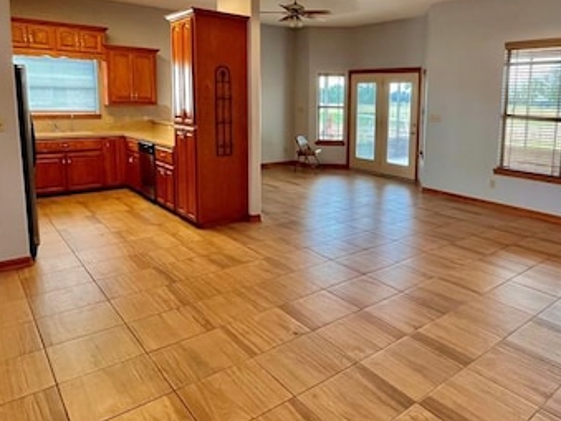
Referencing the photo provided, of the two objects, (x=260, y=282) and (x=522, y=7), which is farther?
(x=522, y=7)

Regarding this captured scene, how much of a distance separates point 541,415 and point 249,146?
12.8ft

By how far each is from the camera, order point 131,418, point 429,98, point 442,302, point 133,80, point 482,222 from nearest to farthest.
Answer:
point 131,418 < point 442,302 < point 482,222 < point 429,98 < point 133,80

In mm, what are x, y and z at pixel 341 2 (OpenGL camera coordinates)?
(995, 3362, -6616)

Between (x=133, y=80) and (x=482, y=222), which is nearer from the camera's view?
(x=482, y=222)

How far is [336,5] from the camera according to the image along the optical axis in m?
6.82

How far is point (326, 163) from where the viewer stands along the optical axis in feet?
30.1

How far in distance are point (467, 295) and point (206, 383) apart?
1.93 metres

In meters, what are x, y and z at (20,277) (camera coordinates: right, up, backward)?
(-1.97, -0.48, -3.99)

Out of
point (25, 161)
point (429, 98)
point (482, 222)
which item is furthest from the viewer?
point (429, 98)

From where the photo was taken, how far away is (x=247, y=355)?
2.72 meters

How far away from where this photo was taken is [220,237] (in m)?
4.77

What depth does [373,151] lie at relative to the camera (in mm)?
8432

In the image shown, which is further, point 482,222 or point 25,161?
point 482,222

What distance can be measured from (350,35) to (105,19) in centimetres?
436

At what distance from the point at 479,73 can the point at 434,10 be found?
1254 millimetres

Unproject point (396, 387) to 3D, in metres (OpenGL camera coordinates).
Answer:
(0.62, -0.90, -2.33)

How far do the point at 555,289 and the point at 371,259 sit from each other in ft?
5.09

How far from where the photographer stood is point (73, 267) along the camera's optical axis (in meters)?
4.14

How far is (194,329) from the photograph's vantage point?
3041 millimetres

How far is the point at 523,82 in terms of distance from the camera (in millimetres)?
5019

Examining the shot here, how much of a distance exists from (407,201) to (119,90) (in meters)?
4.86

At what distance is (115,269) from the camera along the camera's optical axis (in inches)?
160
